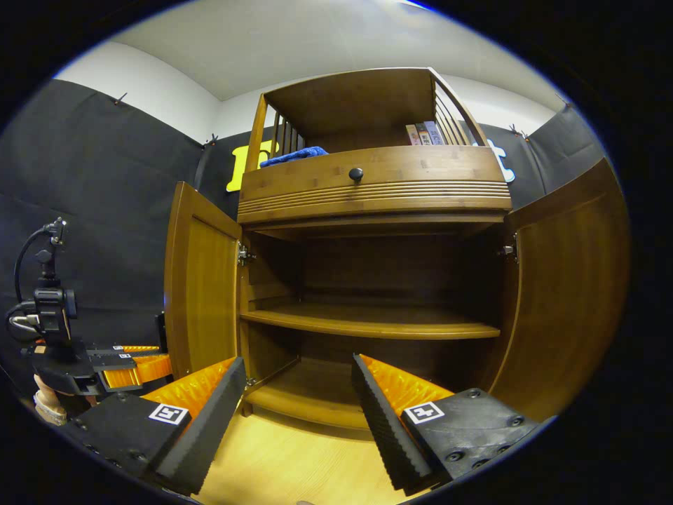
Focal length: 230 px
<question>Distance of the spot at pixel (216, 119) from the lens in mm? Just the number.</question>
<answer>1675</answer>
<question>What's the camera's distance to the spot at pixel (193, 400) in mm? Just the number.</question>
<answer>69</answer>
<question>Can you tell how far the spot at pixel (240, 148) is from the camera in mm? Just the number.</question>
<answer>1056</answer>
